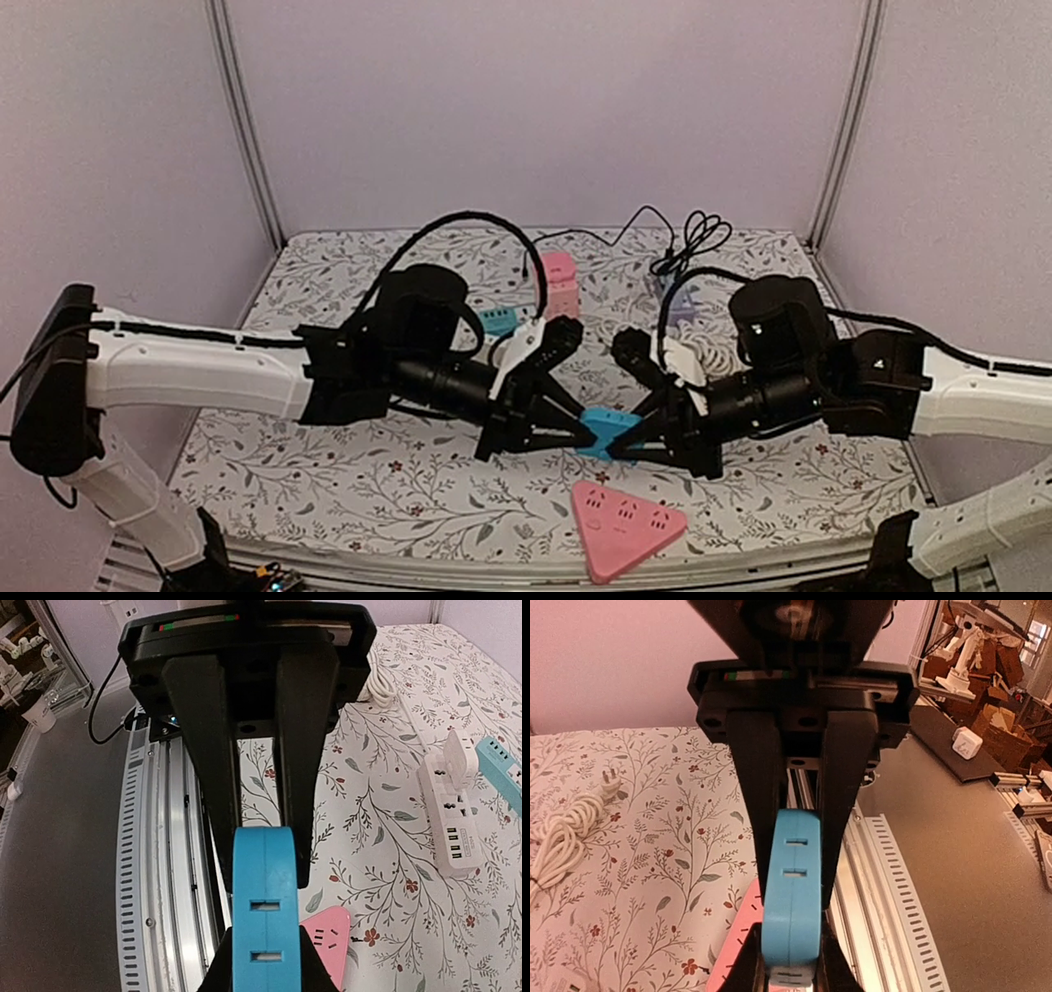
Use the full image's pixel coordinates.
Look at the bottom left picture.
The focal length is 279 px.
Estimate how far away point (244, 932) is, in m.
0.061
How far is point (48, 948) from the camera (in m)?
0.279
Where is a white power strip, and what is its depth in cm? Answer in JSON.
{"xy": [452, 816], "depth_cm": 27.3}
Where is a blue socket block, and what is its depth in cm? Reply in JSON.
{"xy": [265, 927], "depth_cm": 6.1}
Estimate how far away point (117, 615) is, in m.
0.309
